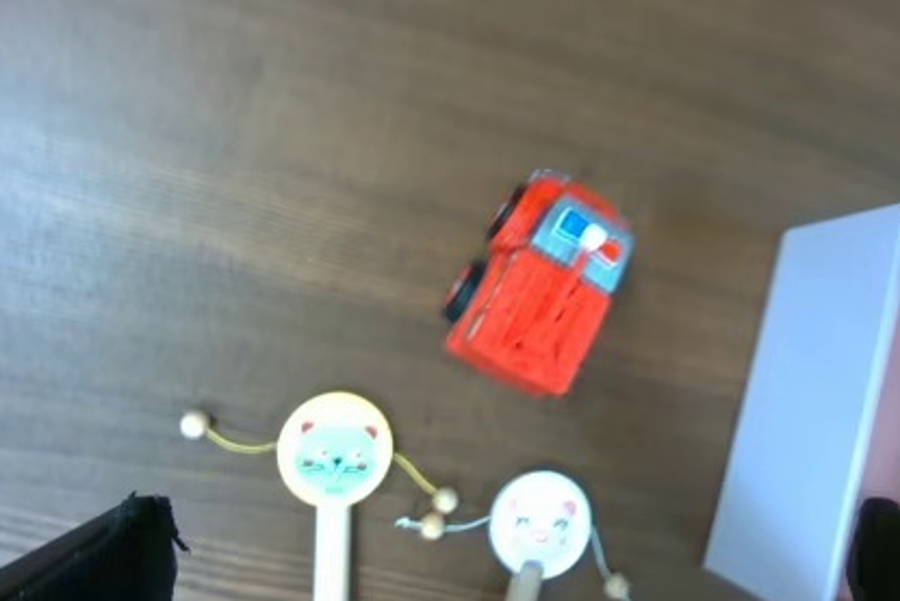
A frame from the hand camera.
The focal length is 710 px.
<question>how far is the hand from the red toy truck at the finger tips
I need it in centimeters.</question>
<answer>about 19.1 cm</answer>
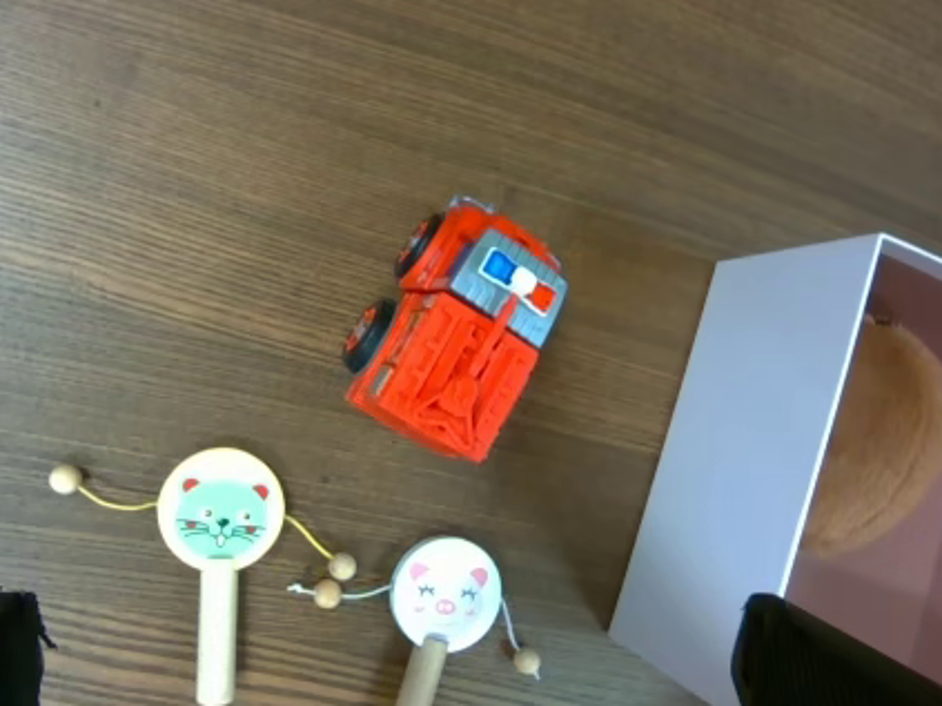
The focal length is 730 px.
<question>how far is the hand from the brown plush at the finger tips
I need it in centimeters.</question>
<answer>about 28.4 cm</answer>
